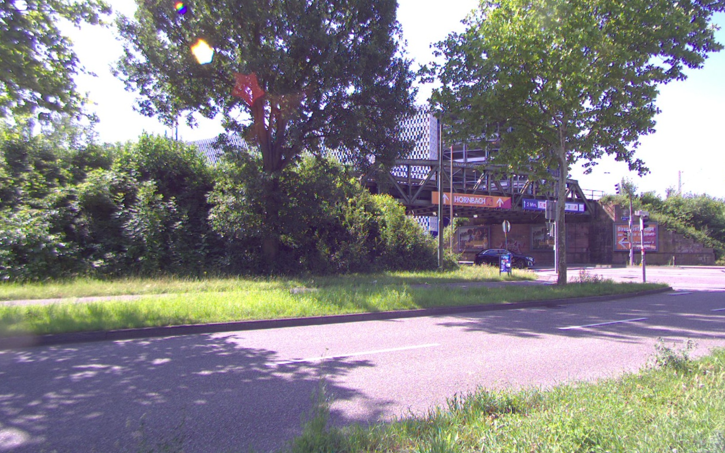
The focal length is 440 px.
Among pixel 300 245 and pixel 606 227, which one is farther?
pixel 606 227

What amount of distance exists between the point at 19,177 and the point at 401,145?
728 inches

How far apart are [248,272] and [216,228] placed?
180 inches

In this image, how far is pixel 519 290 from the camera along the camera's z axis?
1464 cm

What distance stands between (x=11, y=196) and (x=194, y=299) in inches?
622

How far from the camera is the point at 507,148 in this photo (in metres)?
19.2

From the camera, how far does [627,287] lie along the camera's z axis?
610 inches

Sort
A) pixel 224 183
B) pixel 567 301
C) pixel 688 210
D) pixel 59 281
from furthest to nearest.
pixel 688 210, pixel 224 183, pixel 59 281, pixel 567 301

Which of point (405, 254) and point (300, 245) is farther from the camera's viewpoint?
point (405, 254)

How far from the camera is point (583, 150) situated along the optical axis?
1918 cm

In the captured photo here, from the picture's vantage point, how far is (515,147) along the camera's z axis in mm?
19416

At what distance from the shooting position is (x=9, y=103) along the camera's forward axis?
1122cm

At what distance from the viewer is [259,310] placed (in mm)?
9487

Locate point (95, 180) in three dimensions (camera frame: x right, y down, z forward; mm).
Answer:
(-12776, -2109, 21426)

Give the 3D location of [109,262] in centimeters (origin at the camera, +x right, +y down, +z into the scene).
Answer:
(-1060, 146, 1860)

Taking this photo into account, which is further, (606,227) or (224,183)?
(606,227)

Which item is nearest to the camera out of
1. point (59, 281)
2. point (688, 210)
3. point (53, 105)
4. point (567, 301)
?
point (53, 105)

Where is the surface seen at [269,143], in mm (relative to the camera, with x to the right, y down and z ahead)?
(-4536, -3889, 21680)

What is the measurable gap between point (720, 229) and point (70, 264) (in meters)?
53.7

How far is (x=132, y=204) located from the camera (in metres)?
21.8

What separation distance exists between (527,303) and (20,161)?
24758 mm

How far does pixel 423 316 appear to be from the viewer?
9980mm

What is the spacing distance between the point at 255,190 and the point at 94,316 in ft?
37.4
